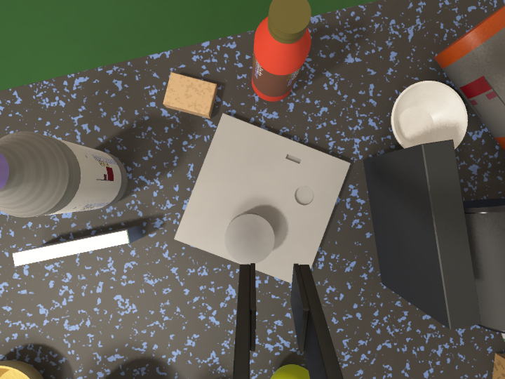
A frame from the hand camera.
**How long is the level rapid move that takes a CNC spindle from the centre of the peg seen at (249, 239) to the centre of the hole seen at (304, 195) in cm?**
7

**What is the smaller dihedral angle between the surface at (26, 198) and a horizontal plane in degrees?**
56

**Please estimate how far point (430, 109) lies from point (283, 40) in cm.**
21

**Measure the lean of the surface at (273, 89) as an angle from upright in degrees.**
0

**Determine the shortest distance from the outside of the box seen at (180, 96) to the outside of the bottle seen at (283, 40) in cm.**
4

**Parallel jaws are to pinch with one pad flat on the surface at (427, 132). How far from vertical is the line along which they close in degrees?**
1

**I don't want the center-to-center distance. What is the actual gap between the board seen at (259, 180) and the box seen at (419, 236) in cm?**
2

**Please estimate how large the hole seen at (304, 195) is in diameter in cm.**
2

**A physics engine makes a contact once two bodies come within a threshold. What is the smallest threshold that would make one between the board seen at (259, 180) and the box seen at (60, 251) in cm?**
4

